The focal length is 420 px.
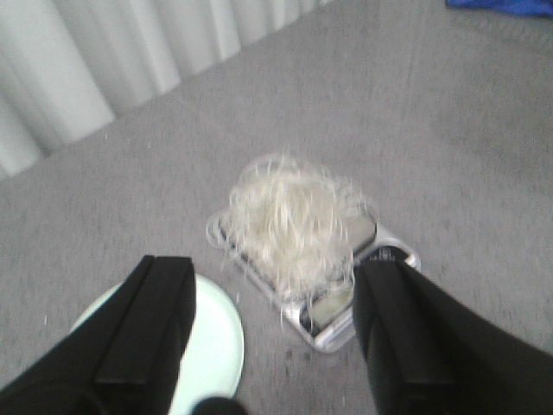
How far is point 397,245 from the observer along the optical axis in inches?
18.17

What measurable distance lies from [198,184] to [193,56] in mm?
280

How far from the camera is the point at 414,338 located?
85 millimetres

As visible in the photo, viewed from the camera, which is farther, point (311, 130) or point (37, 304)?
point (311, 130)

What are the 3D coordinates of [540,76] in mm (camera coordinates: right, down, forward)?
(401, -170, 650)

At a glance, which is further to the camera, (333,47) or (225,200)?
(333,47)

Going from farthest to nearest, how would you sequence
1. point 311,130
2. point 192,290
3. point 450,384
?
point 311,130 > point 192,290 > point 450,384

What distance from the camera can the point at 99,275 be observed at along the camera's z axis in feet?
1.649

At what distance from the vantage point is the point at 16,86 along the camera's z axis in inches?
23.36

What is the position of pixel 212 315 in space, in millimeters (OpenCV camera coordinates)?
(-68, 133, 445)

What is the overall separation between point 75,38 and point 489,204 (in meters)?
0.587

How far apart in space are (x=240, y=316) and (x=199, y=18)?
1.632ft

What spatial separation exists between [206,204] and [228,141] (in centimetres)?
12.1

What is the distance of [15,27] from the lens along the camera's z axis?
0.542m

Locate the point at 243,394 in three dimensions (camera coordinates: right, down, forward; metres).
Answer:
(-0.032, 0.193, 0.400)

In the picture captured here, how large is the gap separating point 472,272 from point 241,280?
0.250 meters

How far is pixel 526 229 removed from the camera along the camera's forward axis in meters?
0.483

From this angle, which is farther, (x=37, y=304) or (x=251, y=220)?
(x=37, y=304)

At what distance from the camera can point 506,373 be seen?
0.066 meters

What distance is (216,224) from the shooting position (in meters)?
0.509

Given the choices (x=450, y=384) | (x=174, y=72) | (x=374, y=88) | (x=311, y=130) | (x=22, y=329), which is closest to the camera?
(x=450, y=384)

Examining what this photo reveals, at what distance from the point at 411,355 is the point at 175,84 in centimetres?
72.0

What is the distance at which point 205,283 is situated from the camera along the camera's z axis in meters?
0.456
